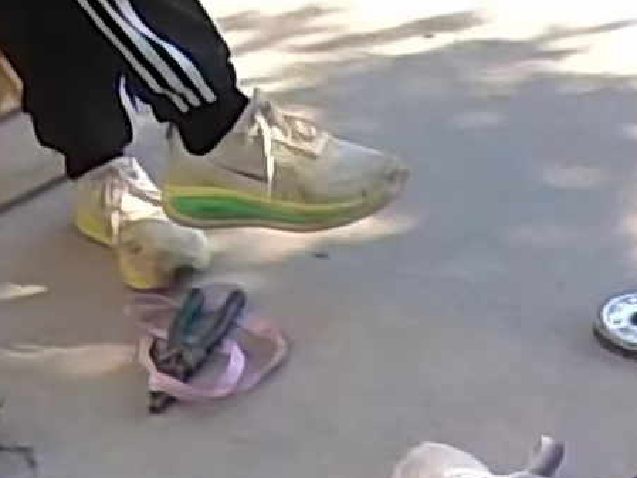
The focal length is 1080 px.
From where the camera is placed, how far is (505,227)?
1291 mm

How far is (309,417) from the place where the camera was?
1.02 m

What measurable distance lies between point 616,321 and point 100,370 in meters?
0.53

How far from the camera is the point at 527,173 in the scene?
4.551 feet

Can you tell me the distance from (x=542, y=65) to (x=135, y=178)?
72.3 cm

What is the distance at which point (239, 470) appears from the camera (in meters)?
0.98

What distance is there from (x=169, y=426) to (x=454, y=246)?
0.41 m

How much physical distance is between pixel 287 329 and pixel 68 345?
0.753 ft

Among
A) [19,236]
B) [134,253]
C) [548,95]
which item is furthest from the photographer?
[548,95]

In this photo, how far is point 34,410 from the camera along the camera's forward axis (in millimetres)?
1080

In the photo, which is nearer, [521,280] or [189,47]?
[189,47]

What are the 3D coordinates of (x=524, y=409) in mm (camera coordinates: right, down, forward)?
(196, 162, 1012)

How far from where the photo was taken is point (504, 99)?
158.7 cm

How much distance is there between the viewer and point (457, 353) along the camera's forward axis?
1.09 m

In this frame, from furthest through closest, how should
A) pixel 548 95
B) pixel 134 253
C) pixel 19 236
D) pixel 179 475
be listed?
pixel 548 95, pixel 19 236, pixel 134 253, pixel 179 475

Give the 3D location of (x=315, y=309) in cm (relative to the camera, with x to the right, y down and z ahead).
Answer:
(-0.2, 7.6, 115.5)

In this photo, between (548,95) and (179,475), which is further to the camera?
(548,95)

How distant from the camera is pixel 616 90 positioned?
1606 mm

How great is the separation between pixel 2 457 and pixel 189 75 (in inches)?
15.67

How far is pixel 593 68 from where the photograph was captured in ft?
5.44

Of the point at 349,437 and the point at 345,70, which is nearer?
the point at 349,437

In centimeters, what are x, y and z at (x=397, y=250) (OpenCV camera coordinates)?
(9.4, 1.3, 125.6)

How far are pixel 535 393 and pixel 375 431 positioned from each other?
162 mm
